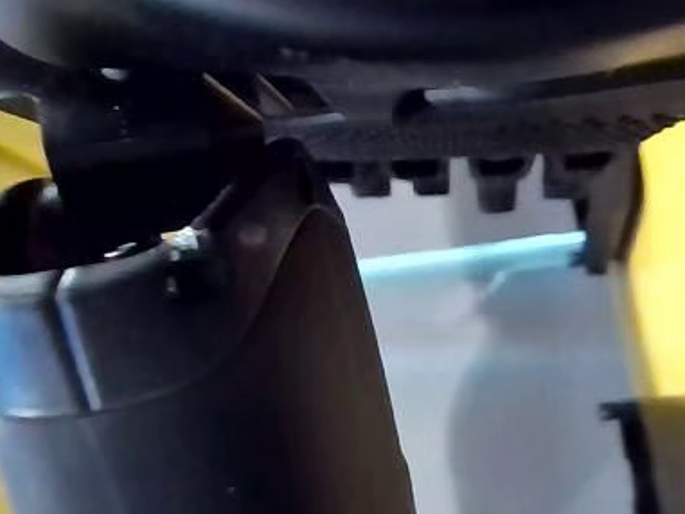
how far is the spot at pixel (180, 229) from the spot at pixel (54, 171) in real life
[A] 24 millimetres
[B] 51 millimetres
A
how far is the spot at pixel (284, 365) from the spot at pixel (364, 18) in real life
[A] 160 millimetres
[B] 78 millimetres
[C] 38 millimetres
C
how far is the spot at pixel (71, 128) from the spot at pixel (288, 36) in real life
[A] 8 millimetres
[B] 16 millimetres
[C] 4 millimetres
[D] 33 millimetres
D
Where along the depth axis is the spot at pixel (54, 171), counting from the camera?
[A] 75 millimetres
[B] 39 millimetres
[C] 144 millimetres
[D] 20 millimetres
A
